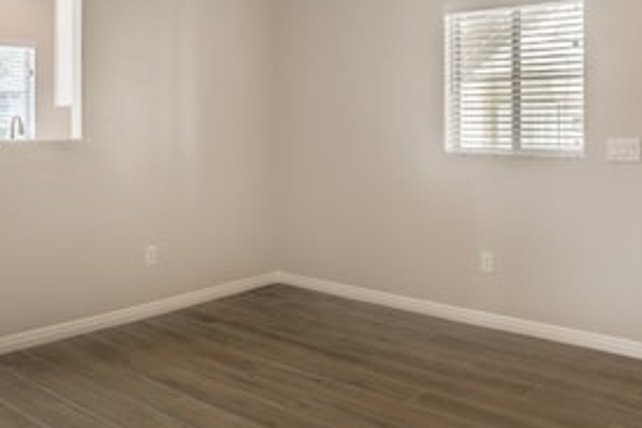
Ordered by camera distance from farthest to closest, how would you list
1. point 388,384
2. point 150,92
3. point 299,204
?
point 299,204, point 150,92, point 388,384

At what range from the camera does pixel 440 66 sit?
186 inches

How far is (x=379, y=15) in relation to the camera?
498 cm

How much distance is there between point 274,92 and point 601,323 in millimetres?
3021

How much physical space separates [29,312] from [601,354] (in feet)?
11.3

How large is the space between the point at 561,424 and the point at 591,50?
212 cm

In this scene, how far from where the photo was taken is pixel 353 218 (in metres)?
5.35

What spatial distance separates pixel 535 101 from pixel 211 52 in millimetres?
2417

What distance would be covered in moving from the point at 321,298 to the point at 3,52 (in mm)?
4171

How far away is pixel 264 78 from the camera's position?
18.5 ft

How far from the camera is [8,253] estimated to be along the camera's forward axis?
4.16 metres

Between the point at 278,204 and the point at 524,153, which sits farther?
the point at 278,204

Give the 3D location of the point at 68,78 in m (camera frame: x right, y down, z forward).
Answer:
(-1.72, -0.93, 4.52)

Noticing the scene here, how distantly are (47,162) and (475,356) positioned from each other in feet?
9.31

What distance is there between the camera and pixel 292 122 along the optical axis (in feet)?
18.5

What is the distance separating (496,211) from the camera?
4.59 m

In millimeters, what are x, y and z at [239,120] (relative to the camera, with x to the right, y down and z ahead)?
(-664, -771, 5463)

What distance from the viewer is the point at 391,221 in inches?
202

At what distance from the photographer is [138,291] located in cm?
489

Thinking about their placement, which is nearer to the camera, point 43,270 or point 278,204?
point 43,270

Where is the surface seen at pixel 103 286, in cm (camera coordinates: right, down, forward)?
(-146, 46, 468)

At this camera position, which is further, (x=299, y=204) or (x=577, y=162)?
(x=299, y=204)

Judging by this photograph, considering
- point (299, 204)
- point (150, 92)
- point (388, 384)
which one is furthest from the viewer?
point (299, 204)
